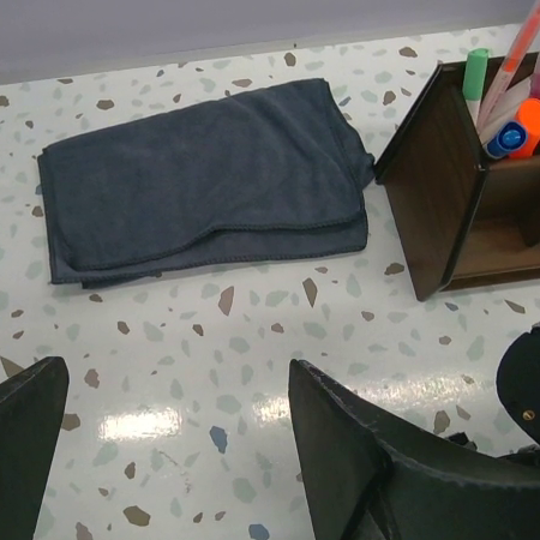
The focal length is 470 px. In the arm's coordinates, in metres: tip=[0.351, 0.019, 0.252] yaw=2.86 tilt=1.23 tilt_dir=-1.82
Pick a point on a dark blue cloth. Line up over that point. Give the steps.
Dark blue cloth: pixel (249, 177)
Going straight down, the gripper lands at: (208, 438)
Gap right in the image: about 0.039 m
Gap up in the image: about 0.235 m
Image right, in the arm's axes = (cos(yaw), sin(yaw)) = (cos(2.86), sin(2.86)) = (-0.961, 0.278)
Image up, in the arm's axes = (-sin(yaw), cos(yaw)) = (-0.278, -0.961)
Move = gap right * image right + gap up * image up = 0.039 * (-0.961, 0.278) + 0.235 * (-0.278, -0.961) = (-0.103, -0.215) m
Goal = tip + move = (0.351, 0.019) + (-0.103, -0.215) = (0.248, -0.196) m
Distance to move = sqrt((-0.103)^2 + (-0.215)^2) = 0.238 m
Lined up before moving (within 0.02 m)? 0.238 >= 0.02, so no
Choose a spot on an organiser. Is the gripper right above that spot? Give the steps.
Organiser: pixel (499, 219)
Going straight down, the gripper lands at: (208, 438)
Gap right in the image: about 0.239 m
Gap up in the image: about 0.165 m
Image right, in the arm's axes = (cos(yaw), sin(yaw)) = (cos(2.86), sin(2.86)) = (-0.961, 0.278)
Image up, in the arm's axes = (-sin(yaw), cos(yaw)) = (-0.278, -0.961)
Move = gap right * image right + gap up * image up = 0.239 * (-0.961, 0.278) + 0.165 * (-0.278, -0.961) = (-0.276, -0.092) m
Goal = tip + move = (0.351, 0.019) + (-0.276, -0.092) = (0.075, -0.073) m
Distance to move = sqrt((-0.276)^2 + (-0.092)^2) = 0.291 m
Lined up (within 0.02 m)? 0.291 >= 0.02, so no
